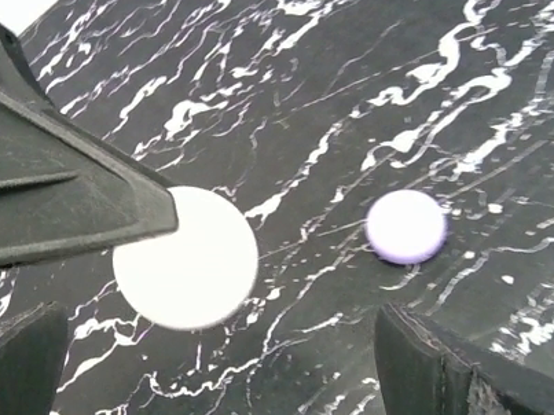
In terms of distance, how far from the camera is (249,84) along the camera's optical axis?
46.3 centimetres

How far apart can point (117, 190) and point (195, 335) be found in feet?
0.721

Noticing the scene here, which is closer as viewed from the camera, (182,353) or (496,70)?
(182,353)

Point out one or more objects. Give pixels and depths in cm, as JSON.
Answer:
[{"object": "lilac case", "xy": [407, 226], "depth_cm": 34.2}]

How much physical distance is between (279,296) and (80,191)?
216 millimetres

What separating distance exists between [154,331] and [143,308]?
0.684ft

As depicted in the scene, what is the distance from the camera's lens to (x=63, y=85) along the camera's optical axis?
533 millimetres

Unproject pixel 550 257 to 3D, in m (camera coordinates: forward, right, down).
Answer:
(0.330, 0.164, 0.031)

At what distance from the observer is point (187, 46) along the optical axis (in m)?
0.508

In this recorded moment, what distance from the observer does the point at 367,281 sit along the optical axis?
1.159 feet

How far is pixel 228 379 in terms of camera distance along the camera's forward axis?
13.63 inches

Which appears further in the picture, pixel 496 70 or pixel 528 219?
pixel 496 70

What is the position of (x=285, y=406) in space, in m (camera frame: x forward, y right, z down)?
(0.328, 0.005, 0.124)

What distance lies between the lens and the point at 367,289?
1.150ft

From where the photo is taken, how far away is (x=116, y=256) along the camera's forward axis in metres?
0.178

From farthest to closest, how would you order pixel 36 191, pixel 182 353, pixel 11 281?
pixel 11 281 → pixel 182 353 → pixel 36 191

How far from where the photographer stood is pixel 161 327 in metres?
0.377

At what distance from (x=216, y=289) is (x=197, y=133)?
0.290 meters
